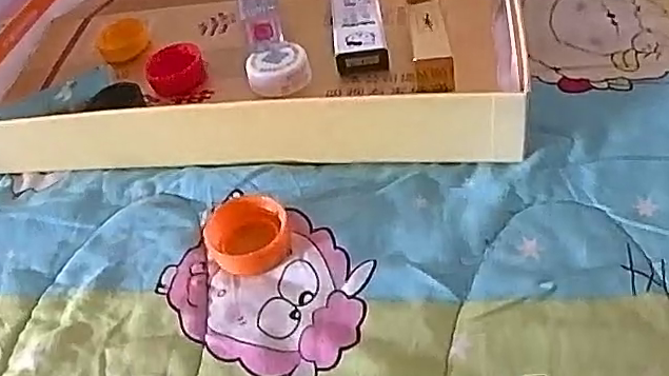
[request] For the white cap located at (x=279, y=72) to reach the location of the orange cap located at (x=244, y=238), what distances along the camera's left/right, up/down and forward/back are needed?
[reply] left by 0.7 cm, down by 7.6 cm, back by 5.4 cm
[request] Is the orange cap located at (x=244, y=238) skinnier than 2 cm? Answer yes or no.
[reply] no
